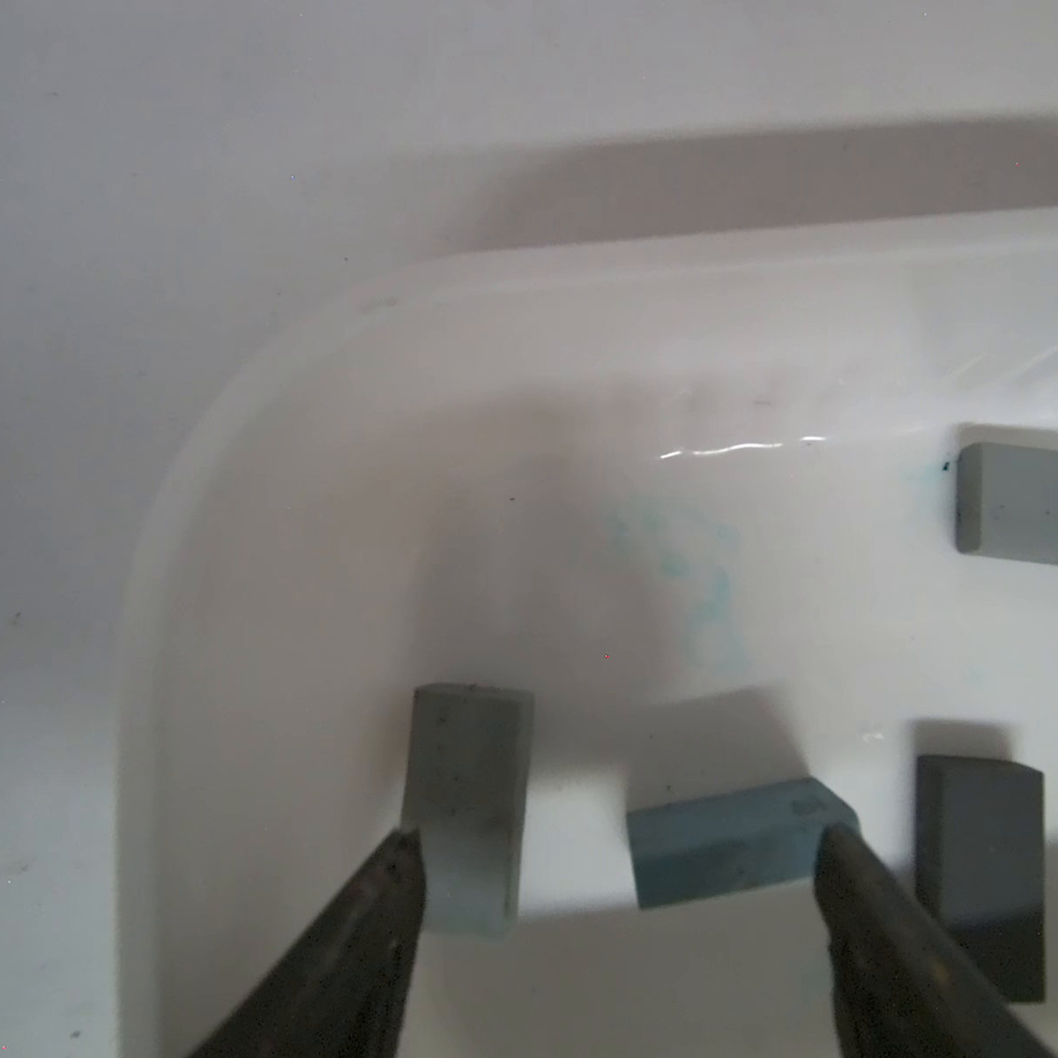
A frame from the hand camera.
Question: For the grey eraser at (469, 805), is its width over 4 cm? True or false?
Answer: False.

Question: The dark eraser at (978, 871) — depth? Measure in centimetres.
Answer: About 13 cm.

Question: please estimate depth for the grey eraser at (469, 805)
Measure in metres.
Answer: About 0.12 m.

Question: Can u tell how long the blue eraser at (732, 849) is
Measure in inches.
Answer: About 2 in.

